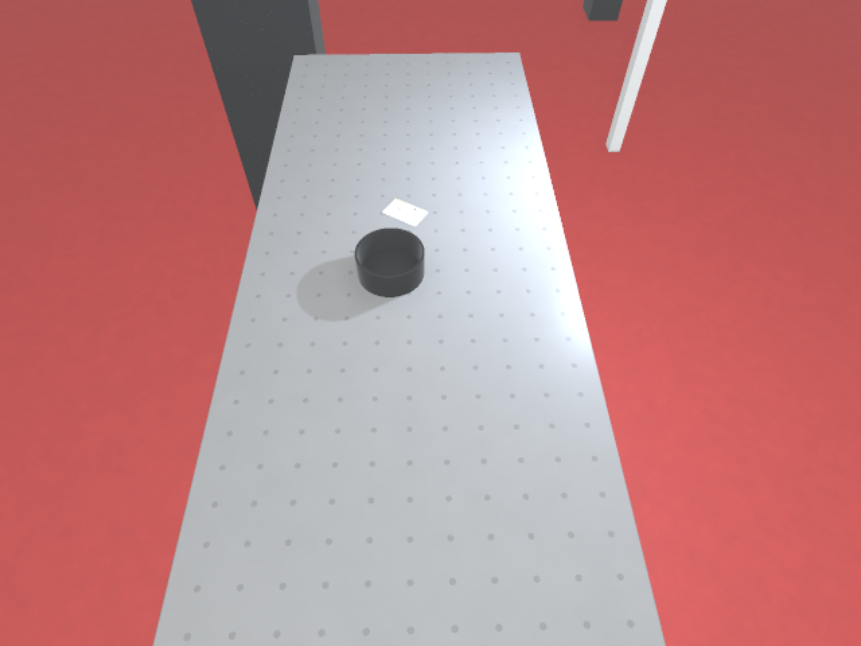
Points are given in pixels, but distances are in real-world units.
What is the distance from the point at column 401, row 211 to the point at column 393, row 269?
~170 mm.
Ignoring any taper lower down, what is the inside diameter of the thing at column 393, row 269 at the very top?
~121 mm.
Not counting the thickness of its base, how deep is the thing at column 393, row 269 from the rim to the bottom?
~52 mm.
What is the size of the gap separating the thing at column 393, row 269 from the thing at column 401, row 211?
~70 mm.
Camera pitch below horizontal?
~52 deg.
